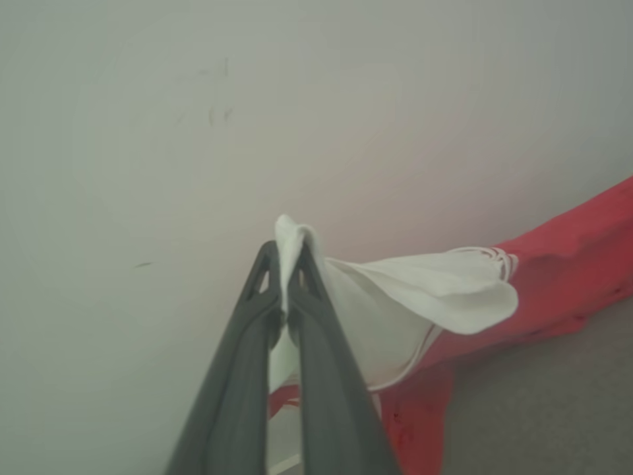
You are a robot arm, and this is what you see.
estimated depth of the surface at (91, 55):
21.3 cm
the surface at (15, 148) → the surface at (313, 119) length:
23.1 cm
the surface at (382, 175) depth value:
30.4 cm
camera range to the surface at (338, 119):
27.5 cm
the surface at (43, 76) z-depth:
20.9 cm
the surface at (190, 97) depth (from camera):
24.0 cm
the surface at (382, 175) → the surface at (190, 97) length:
17.8 cm
